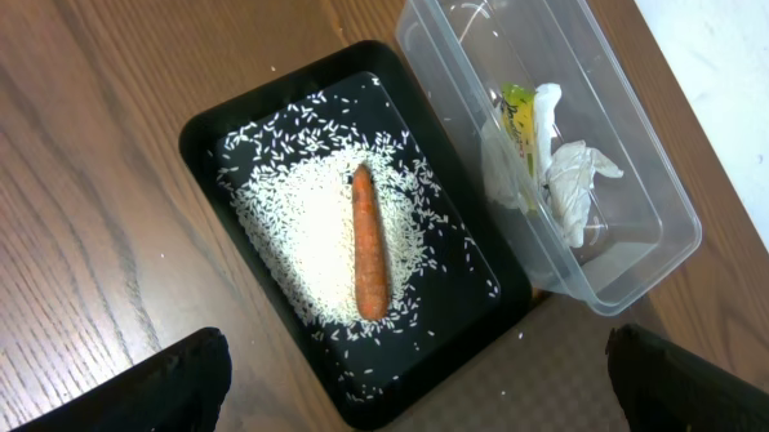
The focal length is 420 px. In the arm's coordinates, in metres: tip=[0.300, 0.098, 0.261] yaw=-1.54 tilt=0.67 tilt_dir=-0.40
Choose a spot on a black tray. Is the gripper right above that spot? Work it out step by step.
Black tray: pixel (469, 314)
Where the gripper would land: (312, 283)
Offset right in the image ~ 0.141 m
Offset up in the image ~ -0.028 m
Image right, in the arm's axes = (cos(yaw), sin(yaw)) = (cos(-1.54), sin(-1.54)) = (0.031, -1.000)
Image up, in the arm's axes = (-sin(yaw), cos(yaw)) = (1.000, 0.031)
Move = offset right * image right + offset up * image up = 0.141 * (0.031, -1.000) + (-0.028) * (1.000, 0.031) = (-0.024, -0.142) m
New position = tip + move = (0.300, 0.098) + (-0.024, -0.142) = (0.276, -0.044) m
Distance to move = sqrt((-0.024)**2 + (-0.142)**2) = 0.144 m
Lined up (within 0.02 m)? 0.144 >= 0.02, so no
